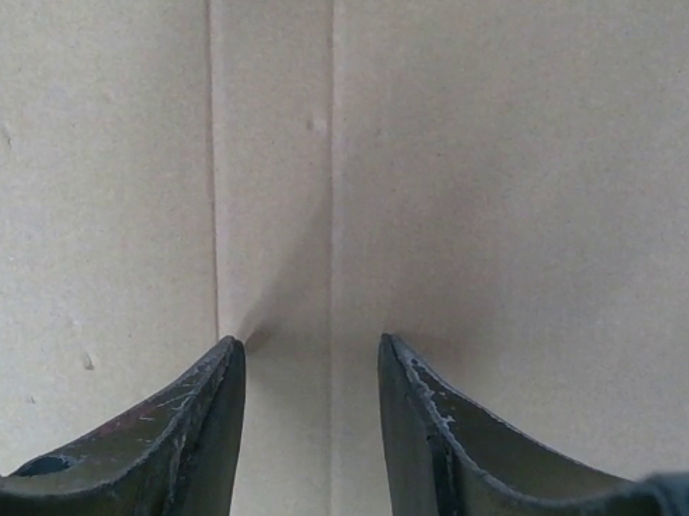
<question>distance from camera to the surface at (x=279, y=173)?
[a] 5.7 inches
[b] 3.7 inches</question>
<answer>a</answer>
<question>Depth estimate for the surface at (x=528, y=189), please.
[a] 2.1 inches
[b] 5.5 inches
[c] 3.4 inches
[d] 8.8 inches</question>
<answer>b</answer>
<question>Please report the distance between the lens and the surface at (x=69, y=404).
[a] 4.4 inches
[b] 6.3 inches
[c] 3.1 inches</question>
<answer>b</answer>
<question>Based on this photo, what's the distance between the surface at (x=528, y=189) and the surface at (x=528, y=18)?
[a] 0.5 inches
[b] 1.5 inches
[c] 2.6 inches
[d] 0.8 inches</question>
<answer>b</answer>
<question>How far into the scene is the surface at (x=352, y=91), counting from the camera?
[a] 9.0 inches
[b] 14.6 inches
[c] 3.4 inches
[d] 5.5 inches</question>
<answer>d</answer>
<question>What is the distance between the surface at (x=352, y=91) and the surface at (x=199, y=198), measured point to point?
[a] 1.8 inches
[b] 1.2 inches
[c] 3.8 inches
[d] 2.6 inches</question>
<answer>a</answer>
